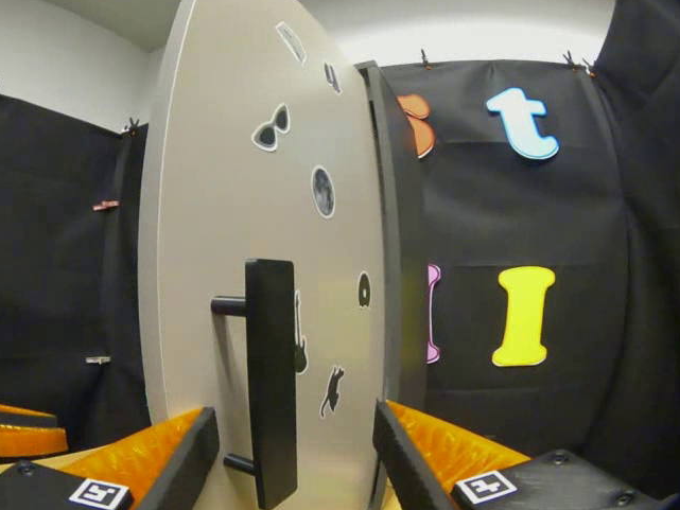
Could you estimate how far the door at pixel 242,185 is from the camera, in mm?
Its depth is about 164 mm.
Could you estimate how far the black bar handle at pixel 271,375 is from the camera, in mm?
Its depth is about 122 mm.
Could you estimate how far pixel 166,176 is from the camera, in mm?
Its depth is about 114 mm.
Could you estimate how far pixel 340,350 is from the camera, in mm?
Its depth is about 278 mm.
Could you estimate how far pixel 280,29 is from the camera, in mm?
Its depth is about 222 mm.
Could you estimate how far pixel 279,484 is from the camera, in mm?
Its depth is about 121 mm.
